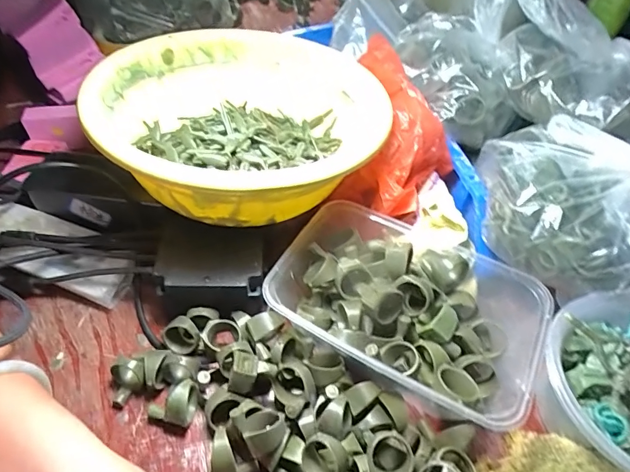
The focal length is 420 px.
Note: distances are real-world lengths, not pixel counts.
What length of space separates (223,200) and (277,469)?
169mm

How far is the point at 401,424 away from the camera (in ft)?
0.865

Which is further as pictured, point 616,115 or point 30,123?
point 30,123

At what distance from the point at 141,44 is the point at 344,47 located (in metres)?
0.196

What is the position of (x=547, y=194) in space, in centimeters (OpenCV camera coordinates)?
(15.0, -2.7, 28.6)

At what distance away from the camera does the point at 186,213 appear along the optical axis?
0.303m

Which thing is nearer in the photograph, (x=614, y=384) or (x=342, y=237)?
(x=614, y=384)

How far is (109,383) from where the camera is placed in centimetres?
28.7

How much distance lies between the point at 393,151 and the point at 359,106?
0.076 meters

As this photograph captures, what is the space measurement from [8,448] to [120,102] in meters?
0.255

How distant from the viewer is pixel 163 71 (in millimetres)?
377

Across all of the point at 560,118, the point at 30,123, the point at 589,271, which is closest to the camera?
the point at 589,271

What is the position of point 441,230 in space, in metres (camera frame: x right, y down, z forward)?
(0.098, -0.004, 0.338)

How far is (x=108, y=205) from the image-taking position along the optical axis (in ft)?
1.116

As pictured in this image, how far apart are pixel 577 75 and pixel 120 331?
0.404 m

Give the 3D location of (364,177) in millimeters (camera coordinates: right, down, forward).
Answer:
(39, -48, 346)

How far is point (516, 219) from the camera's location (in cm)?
29.4

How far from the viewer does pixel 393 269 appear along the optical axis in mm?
295

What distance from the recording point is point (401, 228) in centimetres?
33.5

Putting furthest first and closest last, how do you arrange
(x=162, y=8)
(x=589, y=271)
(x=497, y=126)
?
(x=162, y=8)
(x=497, y=126)
(x=589, y=271)

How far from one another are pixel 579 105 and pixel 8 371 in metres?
0.411

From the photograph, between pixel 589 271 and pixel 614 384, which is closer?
pixel 614 384

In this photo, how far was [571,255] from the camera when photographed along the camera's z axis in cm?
29.3
